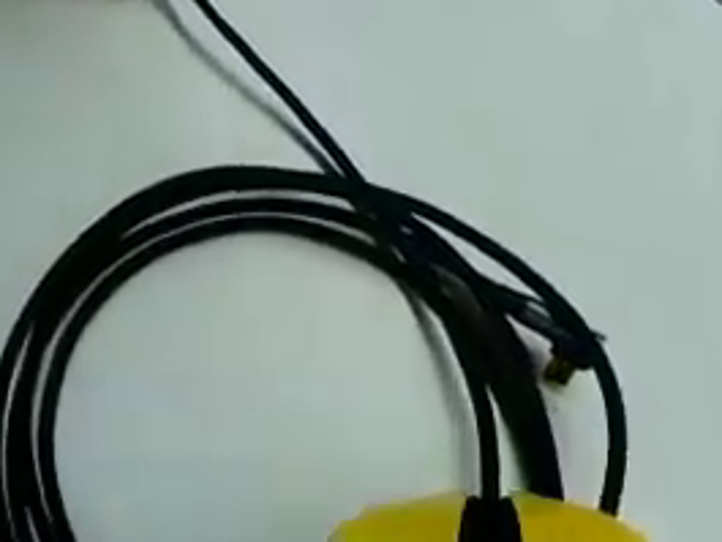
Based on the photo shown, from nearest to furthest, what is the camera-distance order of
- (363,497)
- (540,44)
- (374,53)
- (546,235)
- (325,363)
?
(363,497)
(325,363)
(546,235)
(374,53)
(540,44)

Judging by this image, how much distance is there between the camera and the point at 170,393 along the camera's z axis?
14.3cm

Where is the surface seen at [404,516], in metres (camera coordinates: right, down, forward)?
(0.006, 0.045, 0.098)

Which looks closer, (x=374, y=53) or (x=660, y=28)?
(x=374, y=53)

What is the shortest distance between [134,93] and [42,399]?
12.5cm

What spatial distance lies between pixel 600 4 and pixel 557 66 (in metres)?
0.098

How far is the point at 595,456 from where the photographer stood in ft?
0.463

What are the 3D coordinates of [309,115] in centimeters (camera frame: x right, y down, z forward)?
(-2.0, -5.4, 20.0)

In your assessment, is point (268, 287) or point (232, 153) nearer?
point (268, 287)

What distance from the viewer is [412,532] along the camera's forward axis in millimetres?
92

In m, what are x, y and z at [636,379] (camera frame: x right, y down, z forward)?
(0.080, 0.034, 0.155)

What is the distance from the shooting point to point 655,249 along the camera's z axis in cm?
18.6

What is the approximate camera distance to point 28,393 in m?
0.136

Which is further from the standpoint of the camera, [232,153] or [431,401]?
[232,153]

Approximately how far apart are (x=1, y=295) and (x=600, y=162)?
221 mm

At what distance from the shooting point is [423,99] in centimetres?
22.0

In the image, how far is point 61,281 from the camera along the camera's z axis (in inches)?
5.97

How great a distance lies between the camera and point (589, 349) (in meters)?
0.145

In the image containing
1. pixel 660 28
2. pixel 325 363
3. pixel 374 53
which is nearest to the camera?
pixel 325 363

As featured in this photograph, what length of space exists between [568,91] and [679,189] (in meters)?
0.068

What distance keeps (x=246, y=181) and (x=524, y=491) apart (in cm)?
12.1

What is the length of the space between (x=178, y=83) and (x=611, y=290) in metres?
0.180

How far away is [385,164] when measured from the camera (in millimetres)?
197
